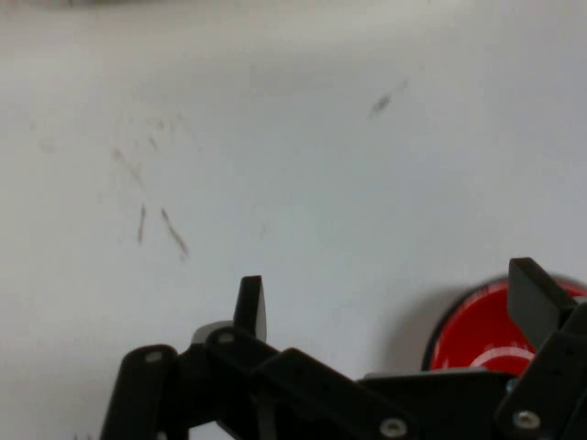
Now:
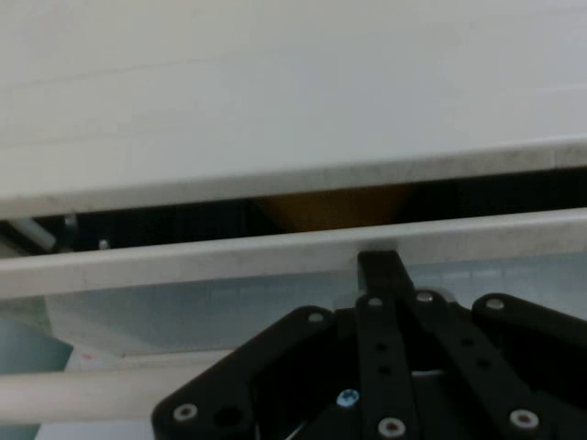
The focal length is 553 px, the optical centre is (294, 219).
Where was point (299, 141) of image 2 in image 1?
out of view
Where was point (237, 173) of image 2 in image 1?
out of view
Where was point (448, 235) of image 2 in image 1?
out of view
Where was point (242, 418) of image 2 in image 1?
on the gripper
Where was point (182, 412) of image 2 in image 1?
on the gripper
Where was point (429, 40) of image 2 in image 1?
out of view
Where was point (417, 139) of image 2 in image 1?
out of view
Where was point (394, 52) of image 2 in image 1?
out of view
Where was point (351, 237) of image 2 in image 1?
out of view
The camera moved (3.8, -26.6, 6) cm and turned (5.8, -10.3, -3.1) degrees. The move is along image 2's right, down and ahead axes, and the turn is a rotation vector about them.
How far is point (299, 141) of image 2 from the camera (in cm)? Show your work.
Same point in image 1: out of view, so can't triangulate
Estimated depth ≈ 18.3 cm
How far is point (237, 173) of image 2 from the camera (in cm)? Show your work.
Same point in image 1: out of view, so can't triangulate
Estimated depth ≈ 18.4 cm
